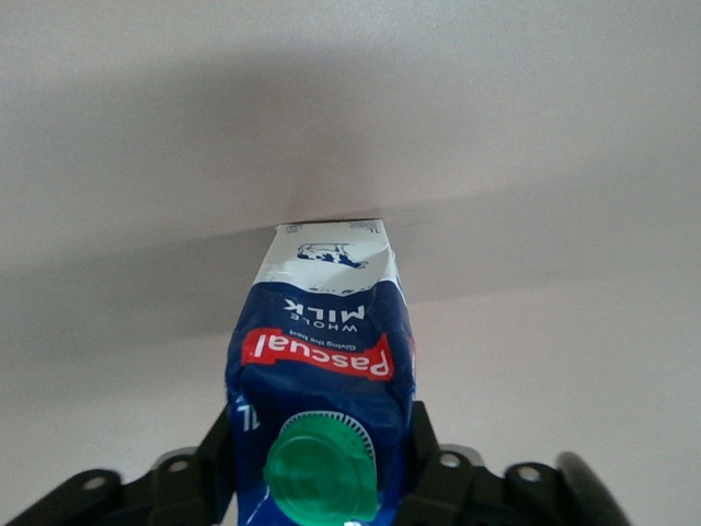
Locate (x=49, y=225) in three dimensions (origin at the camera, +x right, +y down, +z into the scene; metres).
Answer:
(-0.210, -0.027, 0.290)

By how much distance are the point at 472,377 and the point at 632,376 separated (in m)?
0.147

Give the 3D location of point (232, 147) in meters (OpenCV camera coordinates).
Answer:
(-0.077, -0.075, 0.269)

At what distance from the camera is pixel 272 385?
132 mm

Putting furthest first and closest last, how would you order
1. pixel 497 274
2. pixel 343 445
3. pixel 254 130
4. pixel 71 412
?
1. pixel 71 412
2. pixel 497 274
3. pixel 254 130
4. pixel 343 445

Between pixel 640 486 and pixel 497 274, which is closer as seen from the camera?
pixel 497 274

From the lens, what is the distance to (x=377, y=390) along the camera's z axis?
0.445 feet

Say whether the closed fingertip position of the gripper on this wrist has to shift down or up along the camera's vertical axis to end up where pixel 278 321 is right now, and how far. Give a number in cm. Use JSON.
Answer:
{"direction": "up", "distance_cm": 3.8}

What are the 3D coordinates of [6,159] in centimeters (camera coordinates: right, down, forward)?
(-22.1, -6.7, 26.8)

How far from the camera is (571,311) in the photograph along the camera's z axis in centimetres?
34.1

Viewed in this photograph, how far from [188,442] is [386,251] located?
0.954 ft

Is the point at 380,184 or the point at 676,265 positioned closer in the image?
the point at 380,184

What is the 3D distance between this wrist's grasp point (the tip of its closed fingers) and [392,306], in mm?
53

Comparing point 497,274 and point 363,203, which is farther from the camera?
point 497,274

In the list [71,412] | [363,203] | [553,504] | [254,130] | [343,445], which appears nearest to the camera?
[553,504]

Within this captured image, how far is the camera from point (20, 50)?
239 millimetres

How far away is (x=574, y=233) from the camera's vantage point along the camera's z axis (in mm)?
307

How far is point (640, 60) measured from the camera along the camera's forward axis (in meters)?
0.253

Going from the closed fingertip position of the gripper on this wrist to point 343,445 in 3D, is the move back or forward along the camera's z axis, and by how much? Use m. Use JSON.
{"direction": "back", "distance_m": 0.041}

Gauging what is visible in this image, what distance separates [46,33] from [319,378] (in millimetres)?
251

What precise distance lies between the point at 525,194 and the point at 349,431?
0.226 meters

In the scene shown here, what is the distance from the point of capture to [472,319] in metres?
0.341

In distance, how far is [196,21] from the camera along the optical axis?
9.26 inches

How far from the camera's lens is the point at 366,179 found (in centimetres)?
28.2

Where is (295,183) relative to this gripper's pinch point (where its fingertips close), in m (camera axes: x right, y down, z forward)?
(-0.028, -0.114, 0.118)

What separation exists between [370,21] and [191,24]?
0.101 m

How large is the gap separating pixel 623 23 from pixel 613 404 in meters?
0.324
